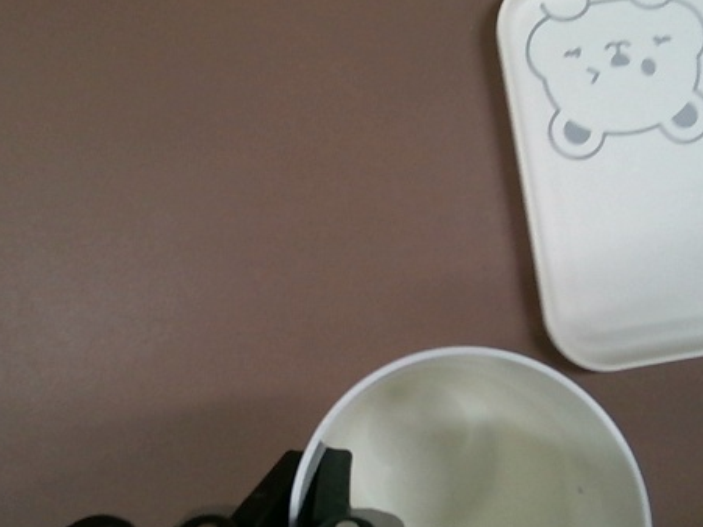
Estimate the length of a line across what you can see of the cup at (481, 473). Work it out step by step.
Physical size ≈ 7.8 cm
Endpoints: (309, 445), (647, 501)
Apparent size = √((647 - 309)² + (501 - 445)²) = 343 px
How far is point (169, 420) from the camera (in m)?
0.331
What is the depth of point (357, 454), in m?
0.206
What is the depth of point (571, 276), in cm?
33.2
